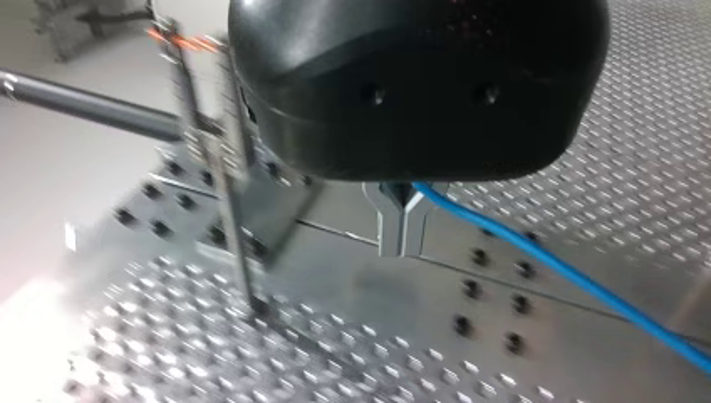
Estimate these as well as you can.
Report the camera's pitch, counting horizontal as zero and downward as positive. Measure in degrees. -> 41 degrees
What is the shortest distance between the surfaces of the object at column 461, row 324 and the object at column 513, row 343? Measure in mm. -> 19 mm
